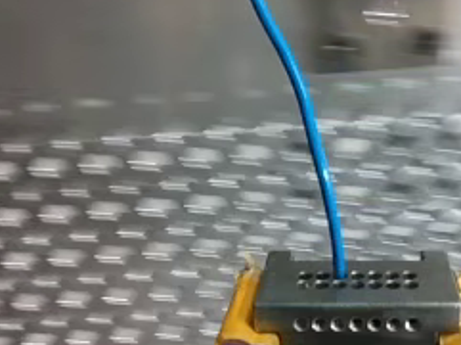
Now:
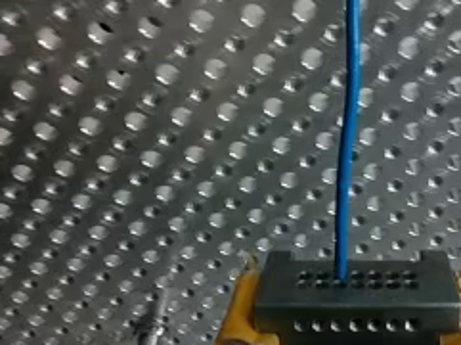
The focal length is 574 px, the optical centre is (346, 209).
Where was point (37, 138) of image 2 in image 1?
out of view
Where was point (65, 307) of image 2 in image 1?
out of view
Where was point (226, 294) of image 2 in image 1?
out of view
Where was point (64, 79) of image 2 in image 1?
out of view
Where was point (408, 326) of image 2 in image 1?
moved
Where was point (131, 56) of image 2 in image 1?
out of view
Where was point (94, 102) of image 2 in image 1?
out of view
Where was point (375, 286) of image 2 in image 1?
on the gripper
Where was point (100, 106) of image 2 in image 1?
out of view
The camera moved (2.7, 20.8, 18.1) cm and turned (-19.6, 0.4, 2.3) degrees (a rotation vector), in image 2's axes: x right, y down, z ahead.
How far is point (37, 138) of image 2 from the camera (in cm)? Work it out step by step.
In image 1: out of view, so can't triangulate
Depth ≈ 25.4 cm
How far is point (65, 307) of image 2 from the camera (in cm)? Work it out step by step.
In image 1: out of view, so can't triangulate
Depth ≈ 32.5 cm
